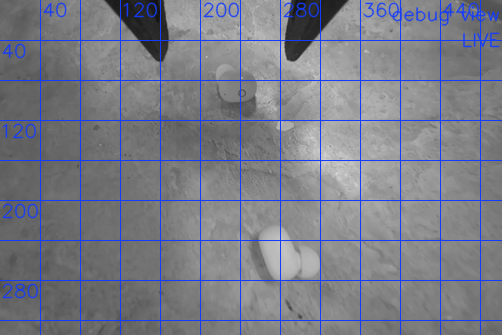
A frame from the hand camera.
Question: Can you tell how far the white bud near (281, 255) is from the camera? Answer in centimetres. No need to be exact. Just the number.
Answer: 9

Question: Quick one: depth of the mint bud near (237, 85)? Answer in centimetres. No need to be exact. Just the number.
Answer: 12

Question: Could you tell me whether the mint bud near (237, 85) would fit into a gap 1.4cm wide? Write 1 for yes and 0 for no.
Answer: 0

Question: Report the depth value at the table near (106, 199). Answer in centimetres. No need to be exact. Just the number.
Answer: 11

